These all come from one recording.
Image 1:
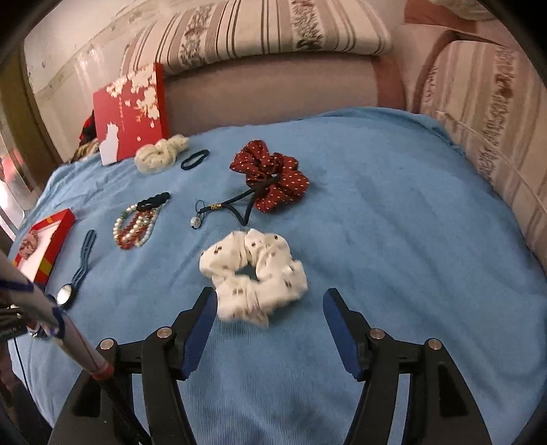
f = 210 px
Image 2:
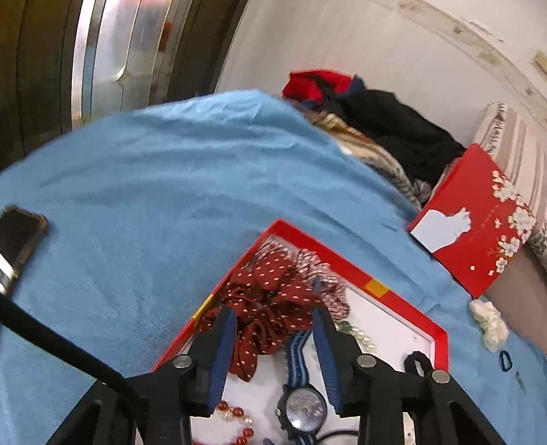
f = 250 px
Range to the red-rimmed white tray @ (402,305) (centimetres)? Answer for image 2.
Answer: 25.6 cm.
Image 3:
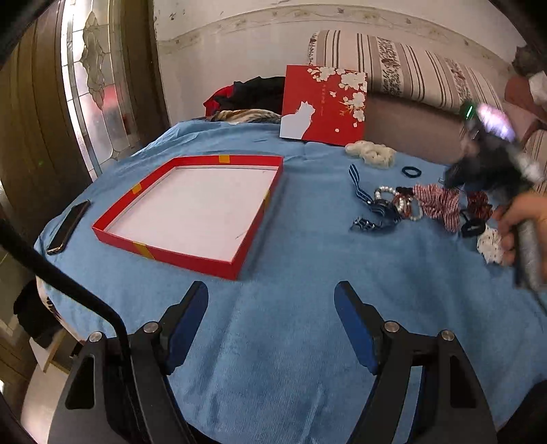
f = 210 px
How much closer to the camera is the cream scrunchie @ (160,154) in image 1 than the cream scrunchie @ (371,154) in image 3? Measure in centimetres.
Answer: 6.1 cm.
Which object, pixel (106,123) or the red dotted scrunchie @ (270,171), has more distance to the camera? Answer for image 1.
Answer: Pixel (106,123).
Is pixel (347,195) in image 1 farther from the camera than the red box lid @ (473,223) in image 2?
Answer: No.
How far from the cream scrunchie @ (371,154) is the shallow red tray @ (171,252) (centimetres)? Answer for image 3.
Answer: 44.1 cm.
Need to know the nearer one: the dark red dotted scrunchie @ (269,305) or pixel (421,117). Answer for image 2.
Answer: The dark red dotted scrunchie @ (269,305).
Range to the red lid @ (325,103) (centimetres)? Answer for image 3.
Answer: 48.9 cm.
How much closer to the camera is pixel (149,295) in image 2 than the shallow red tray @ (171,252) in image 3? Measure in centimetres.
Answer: 3.2 cm.
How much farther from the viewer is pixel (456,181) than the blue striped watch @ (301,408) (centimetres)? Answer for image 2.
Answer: 23.1 cm.
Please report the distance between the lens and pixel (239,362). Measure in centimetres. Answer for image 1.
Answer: 14.2 cm.
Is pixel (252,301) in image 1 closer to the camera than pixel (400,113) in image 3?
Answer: Yes.
